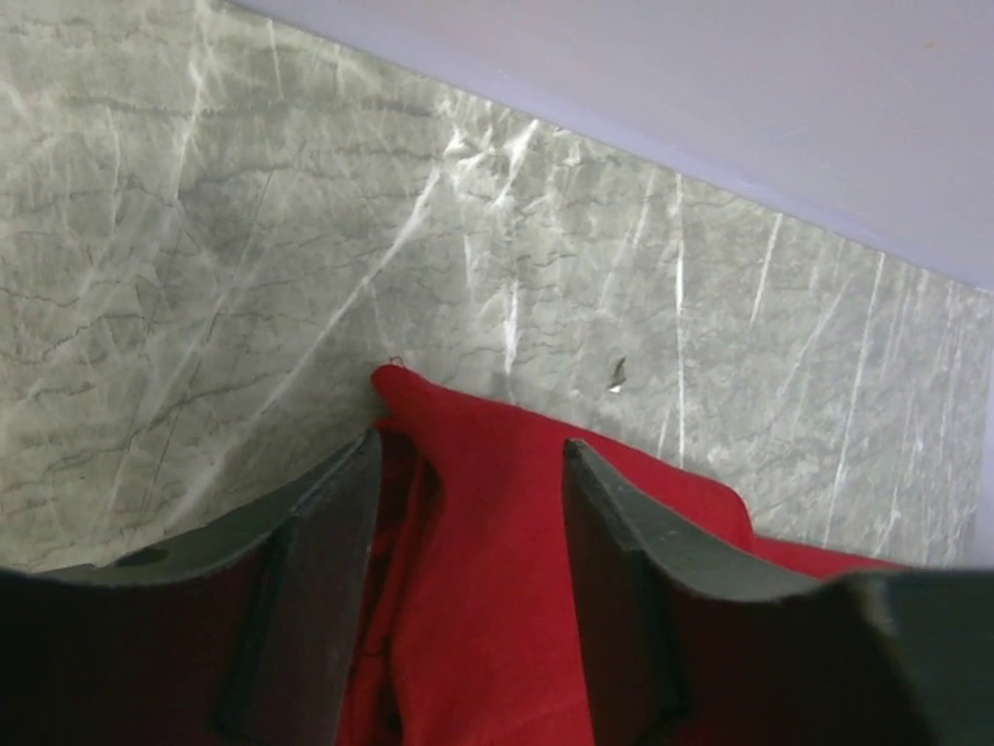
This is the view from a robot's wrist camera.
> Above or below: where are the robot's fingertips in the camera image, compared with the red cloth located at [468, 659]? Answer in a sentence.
The robot's fingertips appear above the red cloth located at [468, 659] in the camera image.
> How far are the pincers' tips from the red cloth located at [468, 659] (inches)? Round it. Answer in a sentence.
I estimate 3 inches.
